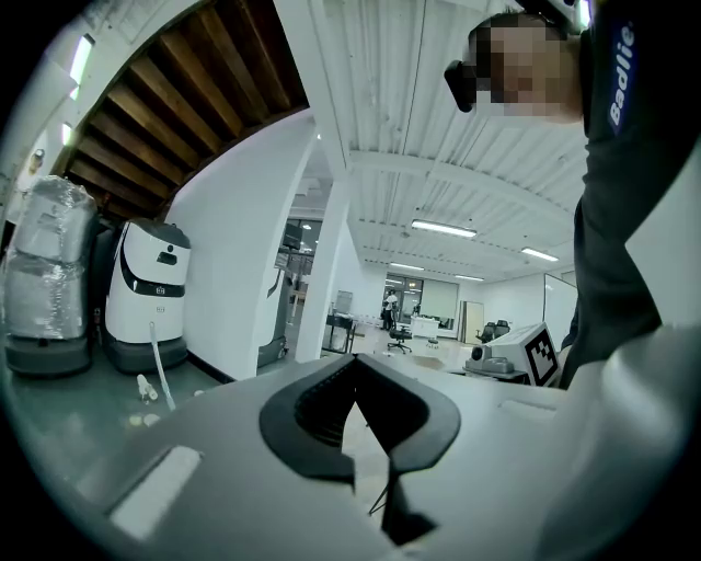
Depth to the spot at [357, 165], please. Use a full sentence. -> The z-distance from the camera to the spot at [357, 165] is 1.77 m.
Figure out whether the spot at [225, 199] or the spot at [434, 185] is nearer the camera. Use a full sentence. -> In the depth comparison of the spot at [434, 185] and the spot at [225, 199], the closer one is the spot at [225, 199].
How far from the camera would you say the spot at [402, 199] is? Use a full sentence. -> In camera coordinates, the spot at [402, 199] has a depth of 2.60 m.
